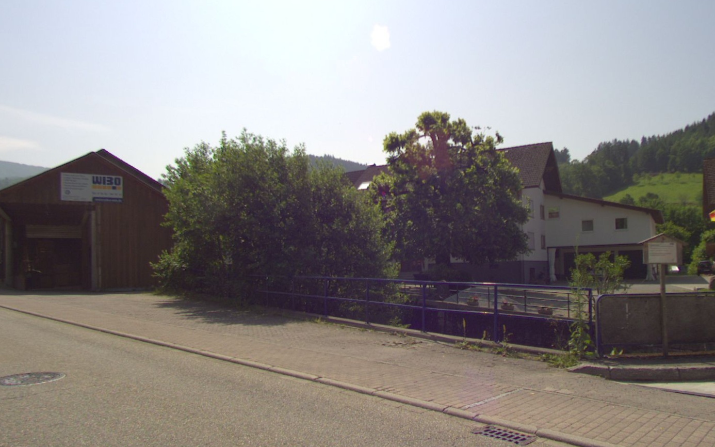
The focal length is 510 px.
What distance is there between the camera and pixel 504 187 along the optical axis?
32660 millimetres

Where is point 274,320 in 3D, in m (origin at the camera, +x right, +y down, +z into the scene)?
(-2.26, 2.59, 14.19)

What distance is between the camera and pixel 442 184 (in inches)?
1269

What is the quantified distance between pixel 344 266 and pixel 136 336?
24.1 feet

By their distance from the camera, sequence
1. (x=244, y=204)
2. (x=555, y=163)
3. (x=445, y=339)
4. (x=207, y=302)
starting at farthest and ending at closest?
1. (x=555, y=163)
2. (x=445, y=339)
3. (x=207, y=302)
4. (x=244, y=204)

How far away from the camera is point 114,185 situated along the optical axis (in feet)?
102

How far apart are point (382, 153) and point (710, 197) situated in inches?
1177

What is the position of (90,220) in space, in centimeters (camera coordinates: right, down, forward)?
(-1648, -18, 3324)

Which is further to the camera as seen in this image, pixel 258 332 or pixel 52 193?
pixel 52 193

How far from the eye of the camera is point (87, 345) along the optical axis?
9714 mm

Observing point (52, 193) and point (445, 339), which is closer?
point (445, 339)

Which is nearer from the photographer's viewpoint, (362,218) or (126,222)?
(362,218)

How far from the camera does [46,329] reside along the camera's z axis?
1235 cm

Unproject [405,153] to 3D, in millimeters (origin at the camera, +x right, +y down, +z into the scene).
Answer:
(3148, -4378, 33130)

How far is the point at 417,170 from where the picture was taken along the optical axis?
38281 millimetres

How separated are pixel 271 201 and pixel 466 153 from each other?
2187cm

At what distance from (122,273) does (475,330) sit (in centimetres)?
2072

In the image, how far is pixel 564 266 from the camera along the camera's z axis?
5235cm

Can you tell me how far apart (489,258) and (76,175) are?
24.2 meters

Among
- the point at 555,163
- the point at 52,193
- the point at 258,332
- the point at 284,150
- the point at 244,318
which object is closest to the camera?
the point at 258,332

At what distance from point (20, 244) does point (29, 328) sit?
119ft

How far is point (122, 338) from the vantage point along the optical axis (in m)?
10.5

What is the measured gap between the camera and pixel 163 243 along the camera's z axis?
32140 mm
